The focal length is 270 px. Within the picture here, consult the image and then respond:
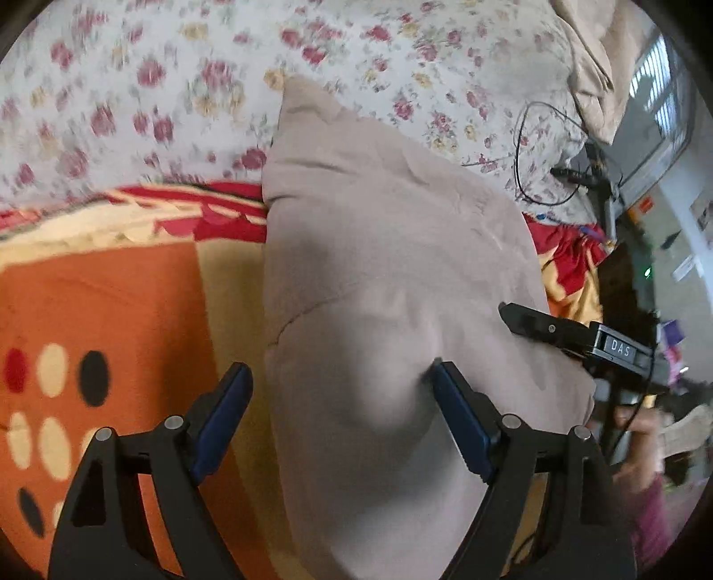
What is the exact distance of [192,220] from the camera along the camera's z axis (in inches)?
7.84

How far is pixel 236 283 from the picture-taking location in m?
0.180

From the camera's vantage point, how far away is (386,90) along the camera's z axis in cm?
23.3

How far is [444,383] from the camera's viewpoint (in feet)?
0.318

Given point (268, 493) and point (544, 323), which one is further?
point (544, 323)

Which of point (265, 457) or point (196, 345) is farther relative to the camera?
point (196, 345)

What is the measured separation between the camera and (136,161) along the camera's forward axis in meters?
0.170

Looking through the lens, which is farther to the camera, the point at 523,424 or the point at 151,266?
the point at 151,266

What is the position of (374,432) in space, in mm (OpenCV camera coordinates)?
(11, 52, 93)

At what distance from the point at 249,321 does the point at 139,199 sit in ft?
0.529

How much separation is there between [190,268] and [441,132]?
0.311 m

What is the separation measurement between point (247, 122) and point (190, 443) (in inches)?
9.38

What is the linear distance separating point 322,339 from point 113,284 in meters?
0.158

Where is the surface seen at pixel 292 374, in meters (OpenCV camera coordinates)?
(-0.021, 0.034, 0.108)

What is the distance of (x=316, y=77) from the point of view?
0.656 ft

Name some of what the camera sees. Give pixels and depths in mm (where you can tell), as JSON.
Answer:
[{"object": "black cable", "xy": [516, 159]}, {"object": "large beige garment", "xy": [392, 268]}, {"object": "floral bedsheet", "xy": [178, 80]}, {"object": "orange patterned blanket", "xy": [125, 304], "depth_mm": 139}]

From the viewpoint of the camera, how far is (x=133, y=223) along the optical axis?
0.175 m

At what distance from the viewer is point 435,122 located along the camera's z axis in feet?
0.893
